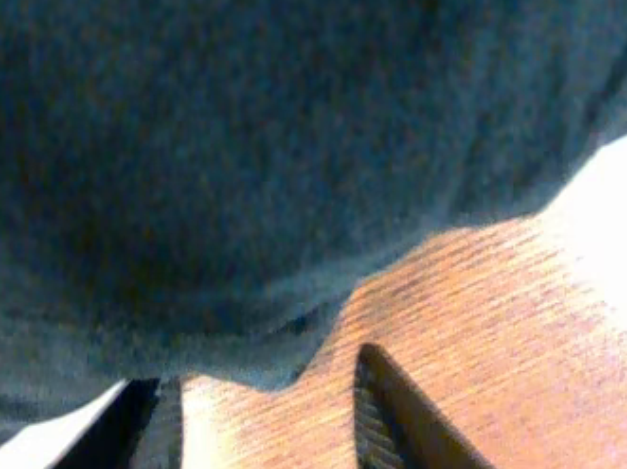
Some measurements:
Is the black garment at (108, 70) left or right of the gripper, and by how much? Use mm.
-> 14 mm left
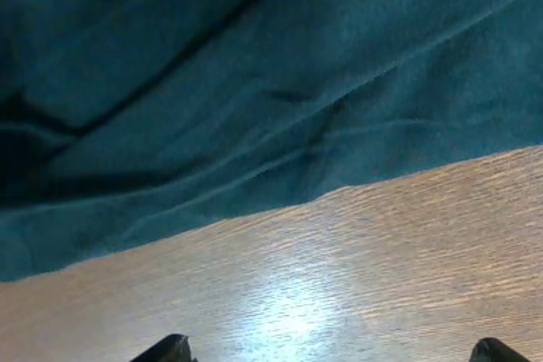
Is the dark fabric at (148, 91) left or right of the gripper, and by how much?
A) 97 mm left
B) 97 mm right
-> A
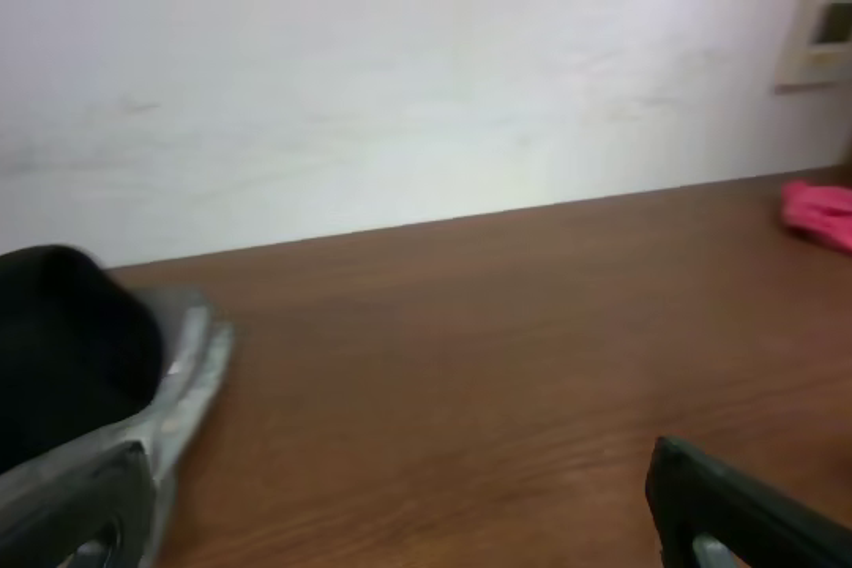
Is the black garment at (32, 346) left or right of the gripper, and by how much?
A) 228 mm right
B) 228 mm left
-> B
